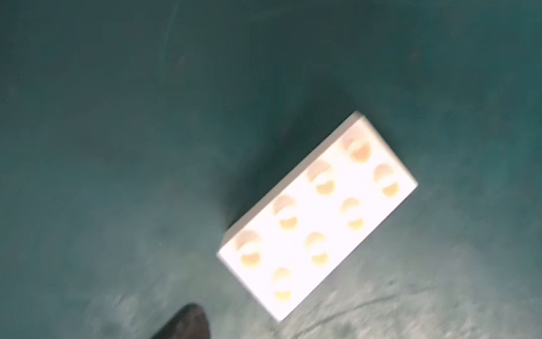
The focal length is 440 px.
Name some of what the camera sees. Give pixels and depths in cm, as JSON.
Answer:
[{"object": "white brick", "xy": [318, 213], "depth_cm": 15.4}]

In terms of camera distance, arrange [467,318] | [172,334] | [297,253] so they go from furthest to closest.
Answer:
[467,318] > [297,253] > [172,334]

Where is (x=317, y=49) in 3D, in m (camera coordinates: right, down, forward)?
(0.018, -0.042, 0.162)

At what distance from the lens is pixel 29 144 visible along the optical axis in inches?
6.81

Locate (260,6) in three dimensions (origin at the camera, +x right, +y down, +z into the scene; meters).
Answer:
(-0.003, -0.056, 0.161)

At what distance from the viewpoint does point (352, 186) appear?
0.152m

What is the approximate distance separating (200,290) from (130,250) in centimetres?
2.7

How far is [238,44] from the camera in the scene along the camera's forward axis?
0.164 m

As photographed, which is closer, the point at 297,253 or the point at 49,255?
the point at 297,253

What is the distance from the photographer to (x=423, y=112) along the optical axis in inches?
6.44

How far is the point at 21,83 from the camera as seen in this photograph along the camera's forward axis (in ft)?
0.557

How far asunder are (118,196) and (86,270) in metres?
0.025

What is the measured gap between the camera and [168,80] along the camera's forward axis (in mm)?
167

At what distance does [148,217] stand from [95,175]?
2.2 centimetres

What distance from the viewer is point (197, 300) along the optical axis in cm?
18.0

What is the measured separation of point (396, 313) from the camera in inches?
7.00

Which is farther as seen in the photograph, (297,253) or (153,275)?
(153,275)

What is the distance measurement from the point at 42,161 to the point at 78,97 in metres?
0.023
